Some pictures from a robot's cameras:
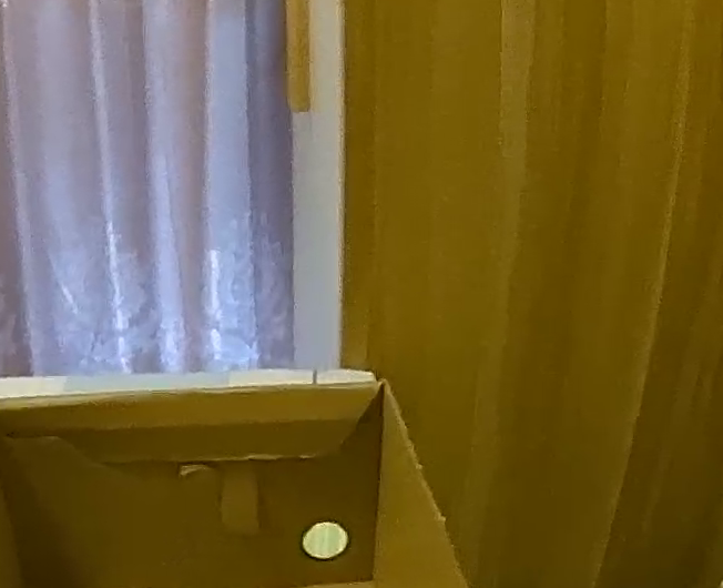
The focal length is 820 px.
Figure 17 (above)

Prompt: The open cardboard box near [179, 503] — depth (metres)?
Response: 0.43 m

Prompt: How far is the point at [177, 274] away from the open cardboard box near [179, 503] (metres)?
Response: 1.17 m

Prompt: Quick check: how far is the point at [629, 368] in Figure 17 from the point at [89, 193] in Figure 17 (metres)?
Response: 1.08 m

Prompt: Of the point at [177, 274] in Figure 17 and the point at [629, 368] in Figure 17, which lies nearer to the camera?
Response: the point at [629, 368] in Figure 17

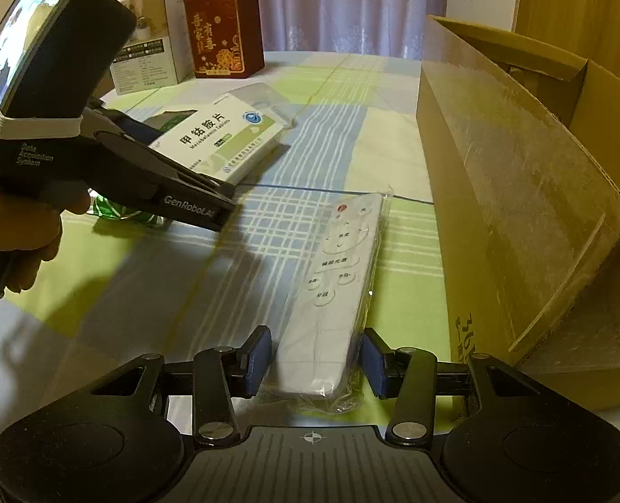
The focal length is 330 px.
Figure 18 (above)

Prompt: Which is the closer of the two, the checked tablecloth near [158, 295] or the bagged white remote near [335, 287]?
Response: the bagged white remote

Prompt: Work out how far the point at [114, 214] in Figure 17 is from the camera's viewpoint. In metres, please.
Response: 1.51 m

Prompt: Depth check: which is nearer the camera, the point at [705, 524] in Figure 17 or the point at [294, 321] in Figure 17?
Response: the point at [705, 524] in Figure 17

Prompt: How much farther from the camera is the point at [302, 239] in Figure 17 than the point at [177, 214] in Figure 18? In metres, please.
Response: 1.17 m

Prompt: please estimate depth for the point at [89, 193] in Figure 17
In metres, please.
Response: 1.50 m

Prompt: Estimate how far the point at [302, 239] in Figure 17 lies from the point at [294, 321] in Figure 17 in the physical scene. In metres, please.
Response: 0.33 m

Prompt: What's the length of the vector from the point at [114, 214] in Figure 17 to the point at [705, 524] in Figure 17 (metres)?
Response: 1.14 m

